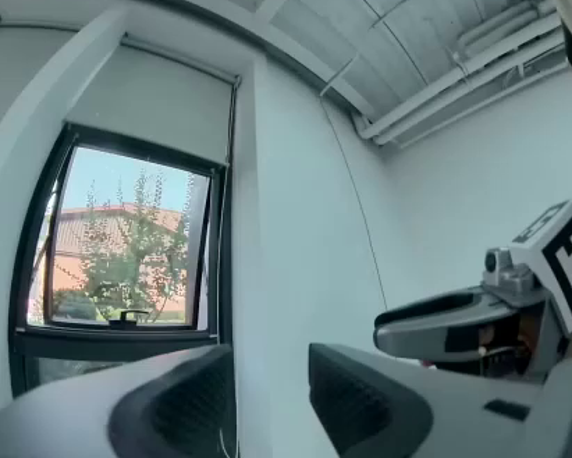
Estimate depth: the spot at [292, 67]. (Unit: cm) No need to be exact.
140
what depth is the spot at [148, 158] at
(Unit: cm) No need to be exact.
78
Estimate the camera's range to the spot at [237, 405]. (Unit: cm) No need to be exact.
61
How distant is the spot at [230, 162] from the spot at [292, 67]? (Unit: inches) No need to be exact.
41
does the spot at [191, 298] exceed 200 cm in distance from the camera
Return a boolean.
false
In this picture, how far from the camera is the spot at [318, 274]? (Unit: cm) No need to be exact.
80
